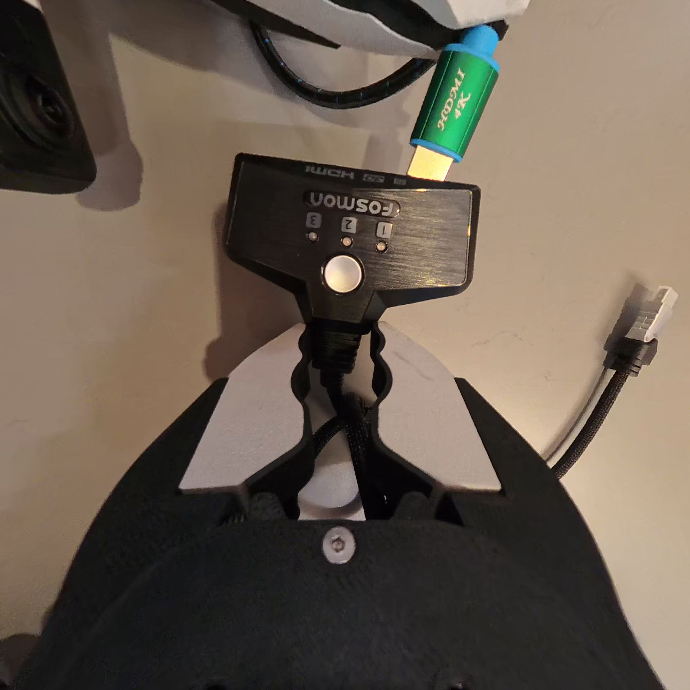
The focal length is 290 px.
Operator: Distance from the point at (239, 199) to the point at (448, 284) in millimetres? Just the number.
Robot: 84
Operator: Distance from the point at (434, 180) to the point at (19, 105) in millimetres? Just the number.
Robot: 123
Operator: Distance from the point at (555, 298) to the point at (87, 460) in millimetres? Just the number.
Robot: 297
Operator: So how far away from us is the point at (434, 180) in this picture in millimetres? Just the number.
Robot: 102
Operator: What's the depth to the point at (189, 604) in millimetres? Just the number.
Robot: 43
Operator: Is the point at (87, 460) at less than 250 millimeters from the camera? True or false?
Robot: True.
Operator: Does the point at (19, 105) lie farther from the camera than the point at (555, 298)? True or false?
Robot: False.
